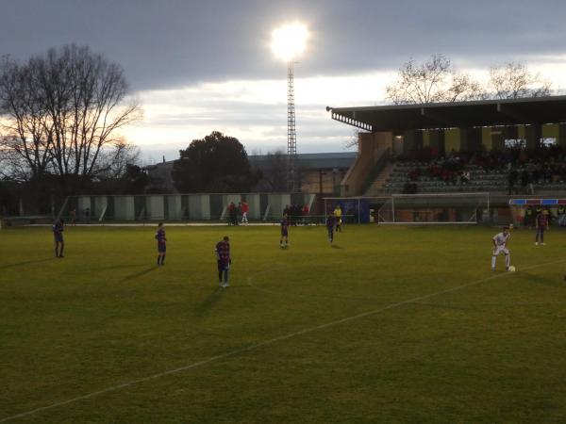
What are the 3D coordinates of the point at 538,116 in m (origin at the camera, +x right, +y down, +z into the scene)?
(22.51, -8.45, 63.69)

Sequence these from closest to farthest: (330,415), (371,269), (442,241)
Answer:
1. (330,415)
2. (371,269)
3. (442,241)

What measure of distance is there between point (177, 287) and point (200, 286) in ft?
2.37

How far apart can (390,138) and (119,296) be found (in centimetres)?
5416

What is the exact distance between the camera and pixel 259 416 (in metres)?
10.1

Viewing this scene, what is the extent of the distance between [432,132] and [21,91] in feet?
147

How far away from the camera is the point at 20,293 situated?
22.3m

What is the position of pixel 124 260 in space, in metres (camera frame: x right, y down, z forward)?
(-7.20, 2.20, 32.69)

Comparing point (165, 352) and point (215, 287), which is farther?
point (215, 287)

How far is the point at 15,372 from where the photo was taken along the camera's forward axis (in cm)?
1258

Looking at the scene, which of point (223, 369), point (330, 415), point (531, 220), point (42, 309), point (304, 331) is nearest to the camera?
point (330, 415)

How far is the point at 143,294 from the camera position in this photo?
21.8m

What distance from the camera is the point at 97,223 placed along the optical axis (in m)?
73.0

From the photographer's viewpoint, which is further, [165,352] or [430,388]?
[165,352]

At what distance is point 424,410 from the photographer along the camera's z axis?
10.2m

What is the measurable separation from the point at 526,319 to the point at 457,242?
22.8 m

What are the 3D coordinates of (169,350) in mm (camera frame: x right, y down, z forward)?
(-2234, 2716, 14188)

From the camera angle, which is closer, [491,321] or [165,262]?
[491,321]

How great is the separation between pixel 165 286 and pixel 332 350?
10574 mm

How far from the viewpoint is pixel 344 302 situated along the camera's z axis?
19.5m

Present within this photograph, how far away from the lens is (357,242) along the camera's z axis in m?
40.7

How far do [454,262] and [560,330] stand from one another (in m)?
13.8

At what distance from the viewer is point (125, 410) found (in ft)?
34.3
